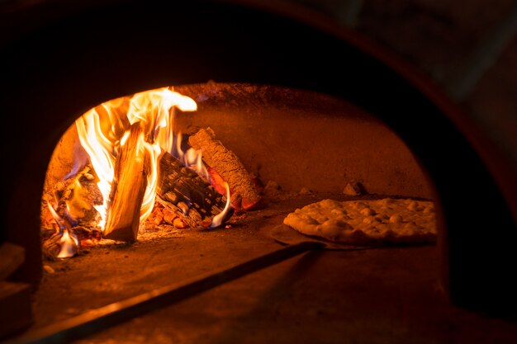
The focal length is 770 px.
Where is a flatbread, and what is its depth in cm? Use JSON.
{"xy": [367, 221], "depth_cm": 150.7}
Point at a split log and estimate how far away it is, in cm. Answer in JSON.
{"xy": [127, 189], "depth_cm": 156.5}
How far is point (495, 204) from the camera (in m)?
1.156
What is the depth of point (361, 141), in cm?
193.1
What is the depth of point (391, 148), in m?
1.912
